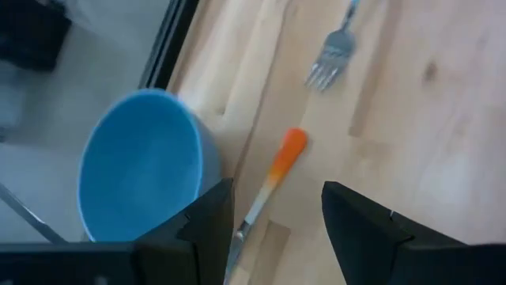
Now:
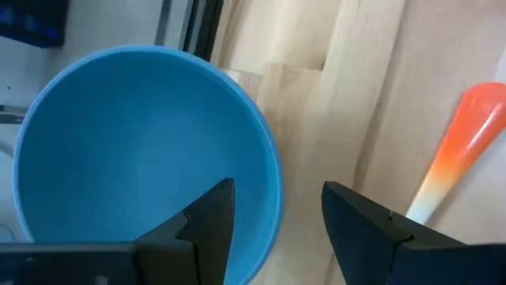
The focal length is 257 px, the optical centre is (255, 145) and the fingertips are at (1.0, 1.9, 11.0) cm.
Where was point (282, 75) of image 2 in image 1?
[203, 115]
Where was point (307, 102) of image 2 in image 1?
[213, 134]
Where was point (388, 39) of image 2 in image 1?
[256, 100]
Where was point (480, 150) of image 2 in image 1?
[290, 165]
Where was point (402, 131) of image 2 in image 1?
[258, 151]
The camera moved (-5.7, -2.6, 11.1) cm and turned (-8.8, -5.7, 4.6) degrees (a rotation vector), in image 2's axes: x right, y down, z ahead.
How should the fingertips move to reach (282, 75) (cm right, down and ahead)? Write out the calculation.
Match in image 1: (203, 115)
Lens distortion: small
With the camera's turn undone = (203, 115) rotated by (8.8, 5.7, -4.6) degrees = (224, 78)
Parallax in x = 224 - 282 = -58 px
Pixels from centre = 224 - 255 = -31 px
Depth = (focal length · move right - pixels from centre · move ahead) / parallax = (257 · (-5.7) - (-31) · 11.1) / (-58) = (-1464.9 - (-344.1)) / (-58) = -1120.8 / (-58) = 19.3 cm
Right of the camera = (x - centre x) · depth / focal length = (282 - 255) · 19.3 / 257 = 2.0 cm
Down from the camera = (y - centre y) · depth / focal length = (75 - 145) · 19.3 / 257 = -5.3 cm
Offset = (right, down, depth) - fingertips = (2.0, -5.3, 19.3) - (1.0, 1.9, 11.0) = (1.0, -7.2, 8.3) cm
Between the fingers? no
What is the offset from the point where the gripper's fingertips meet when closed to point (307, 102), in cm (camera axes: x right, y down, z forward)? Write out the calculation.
Match in image 1: (213, 134)
Lens distortion: small
With the camera's turn undone = (213, 134) rotated by (8.8, 5.7, -4.6) degrees = (236, 97)
Parallax in x = 236 - 307 = -71 px
Pixels from centre = 236 - 255 = -19 px
Depth = (focal length · move right - pixels from centre · move ahead) / parallax = (257 · (-5.7) - (-19) · 11.1) / (-71) = (-1464.9 - (-210.9)) / (-71) = -1254 / (-71) = 17.7 cm
Right of the camera = (x - centre x) · depth / focal length = (307 - 255) · 17.7 / 257 = 3.6 cm
Down from the camera = (y - centre y) · depth / focal length = (102 - 145) · 17.7 / 257 = -3.0 cm
Offset = (right, down, depth) - fingertips = (3.6, -3.0, 17.7) - (1.0, 1.9, 11.0) = (2.6, -4.9, 6.7) cm
Between the fingers? no
